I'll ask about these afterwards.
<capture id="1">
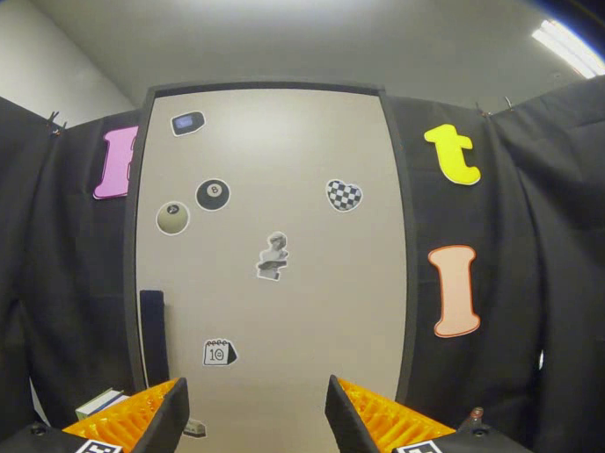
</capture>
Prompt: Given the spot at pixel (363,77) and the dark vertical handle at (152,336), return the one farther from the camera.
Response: The spot at pixel (363,77)

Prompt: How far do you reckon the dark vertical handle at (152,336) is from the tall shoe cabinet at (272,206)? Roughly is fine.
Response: 229 mm

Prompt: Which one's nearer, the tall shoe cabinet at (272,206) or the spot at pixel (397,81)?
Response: The tall shoe cabinet at (272,206)

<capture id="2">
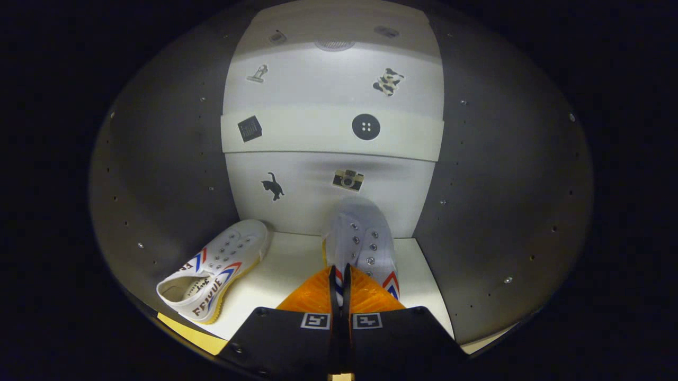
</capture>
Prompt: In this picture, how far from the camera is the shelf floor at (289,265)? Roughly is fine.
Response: 229 mm

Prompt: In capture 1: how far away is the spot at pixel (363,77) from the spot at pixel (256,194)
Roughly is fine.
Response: 2030 mm

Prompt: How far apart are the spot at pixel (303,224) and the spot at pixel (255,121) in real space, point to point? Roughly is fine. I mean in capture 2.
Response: 205 mm

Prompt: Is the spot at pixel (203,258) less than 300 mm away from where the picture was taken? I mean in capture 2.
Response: Yes

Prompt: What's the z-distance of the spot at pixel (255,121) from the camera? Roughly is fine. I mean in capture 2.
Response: 204 mm

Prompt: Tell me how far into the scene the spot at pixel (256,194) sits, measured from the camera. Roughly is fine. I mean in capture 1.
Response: 347 mm

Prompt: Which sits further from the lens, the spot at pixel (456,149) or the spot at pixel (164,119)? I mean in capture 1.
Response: The spot at pixel (456,149)

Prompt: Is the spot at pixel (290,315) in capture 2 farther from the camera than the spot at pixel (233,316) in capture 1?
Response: No

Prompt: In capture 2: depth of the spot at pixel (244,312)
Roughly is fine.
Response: 139 mm

